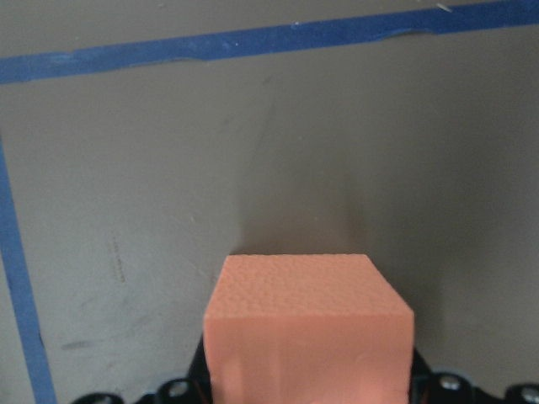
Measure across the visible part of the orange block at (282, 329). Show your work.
Physical size ≈ 5.8 cm
Edge pixels: (204, 329), (413, 329)
Size in pixels = 413 - 204 = 209 px
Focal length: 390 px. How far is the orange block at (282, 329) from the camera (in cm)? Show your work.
Depth = focal length · physical size / size in pixels = 390 · 5.8 / 209 = 10.8 cm
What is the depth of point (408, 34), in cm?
15.2
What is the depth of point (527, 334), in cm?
17.3
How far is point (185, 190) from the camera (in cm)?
16.3
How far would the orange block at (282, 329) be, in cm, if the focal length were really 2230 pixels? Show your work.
Depth = focal length · physical size / size in pixels = 2230 · 5.8 / 209 = 61.9 cm
